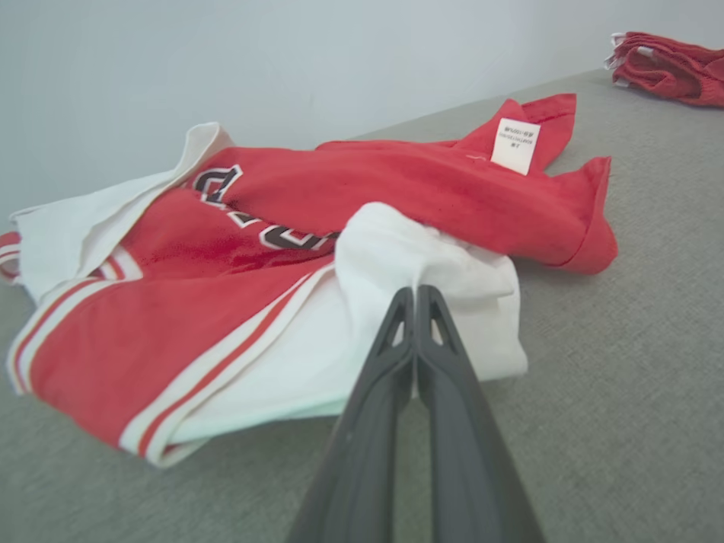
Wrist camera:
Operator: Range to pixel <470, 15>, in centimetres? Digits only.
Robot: 53.0
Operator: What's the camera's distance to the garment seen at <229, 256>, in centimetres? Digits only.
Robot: 20.8
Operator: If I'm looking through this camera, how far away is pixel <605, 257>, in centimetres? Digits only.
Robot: 17.0
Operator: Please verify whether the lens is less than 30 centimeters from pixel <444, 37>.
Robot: No
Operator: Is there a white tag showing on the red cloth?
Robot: Yes, a white tag with small print is showing on the red cloth.
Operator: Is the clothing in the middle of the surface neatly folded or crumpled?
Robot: Loosely crumpled
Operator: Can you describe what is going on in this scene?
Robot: Crumpled red and white clothing lies on a grey surface in front of a pale wall, with another piece of red fabric at the upper right. Part of the clothing has white trim and dark lettering outlined in white. A dark two-fingered gripper reaches in from the bottom, over the white part of the cloth.
